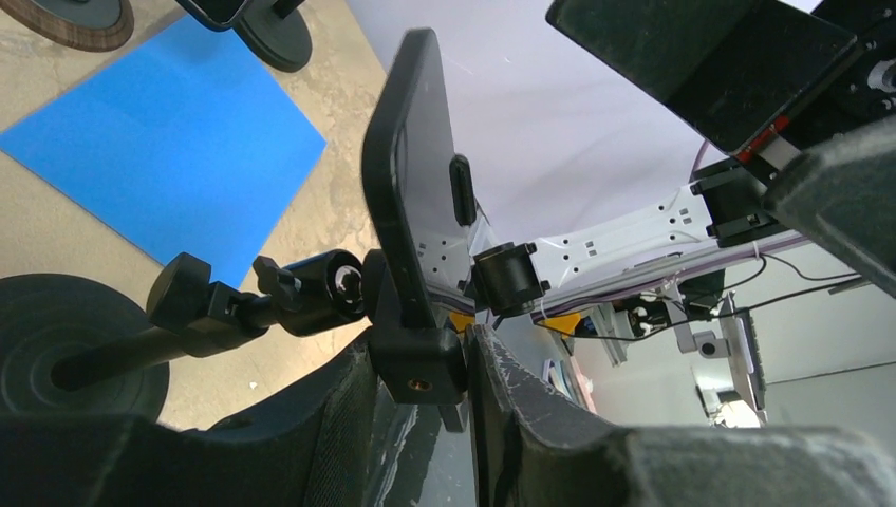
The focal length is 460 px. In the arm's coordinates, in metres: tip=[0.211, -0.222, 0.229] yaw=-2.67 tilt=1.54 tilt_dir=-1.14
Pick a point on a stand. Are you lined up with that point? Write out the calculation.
Stand: at (88, 25)
Going straight down, the gripper lands at: (95, 447)
Error right in the picture ≈ -0.128 m
Error up in the picture ≈ 0.240 m
Picture right, in the arm's axes = (cos(yaw), sin(yaw)) = (cos(-2.67), sin(-2.67)) = (-0.891, -0.454)
Picture up, in the arm's axes = (-sin(yaw), cos(yaw)) = (0.454, -0.891)
Move = error right × picture right + error up × picture up = -0.128 × (-0.891, -0.454) + 0.240 × (0.454, -0.891) = (0.223, -0.156) m
Goal = tip + move = (0.211, -0.222) + (0.223, -0.156) = (0.434, -0.378) m
Distance to move = √(0.223² + (-0.156)²) = 0.272 m
Lined up (within 0.02 m)? 0.272 ≥ 0.02, so no
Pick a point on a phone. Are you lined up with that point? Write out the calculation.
Phone: at (409, 142)
Going straight down, the gripper lands at: (95, 447)
Error right in the picture ≈ -0.056 m (measured parallel to the ground, though from here the point appears right of the landing spot)
Error up in the picture ≈ 0.013 m
Picture right, in the arm's axes = (cos(yaw), sin(yaw)) = (cos(-2.67), sin(-2.67)) = (-0.891, -0.454)
Picture up, in the arm's axes = (-sin(yaw), cos(yaw)) = (0.454, -0.891)
Move = error right × picture right + error up × picture up = -0.056 × (-0.891, -0.454) + 0.013 × (0.454, -0.891) = (0.056, 0.014) m
Goal = tip + move = (0.211, -0.222) + (0.056, 0.014) = (0.267, -0.208) m
Distance to move = √(0.056² + 0.014²) = 0.058 m
Lined up (within 0.02 m)? 0.058 ≥ 0.02, so no
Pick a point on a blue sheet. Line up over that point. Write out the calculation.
Blue sheet: at (179, 145)
Going straight down, the gripper lands at: (95, 447)
Error right in the picture ≈ -0.044 m (measured parallel to the ground, though from here the point appears right of the landing spot)
Error up in the picture ≈ 0.210 m
Picture right, in the arm's axes = (cos(yaw), sin(yaw)) = (cos(-2.67), sin(-2.67)) = (-0.891, -0.454)
Picture up, in the arm's axes = (-sin(yaw), cos(yaw)) = (0.454, -0.891)
Move = error right × picture right + error up × picture up = -0.044 × (-0.891, -0.454) + 0.210 × (0.454, -0.891) = (0.135, -0.167) m
Goal = tip + move = (0.211, -0.222) + (0.135, -0.167) = (0.346, -0.389) m
Distance to move = √(0.135² + (-0.167)²) = 0.215 m
Lined up already (within 0.02 m)? 0.215 ≥ 0.02, so no
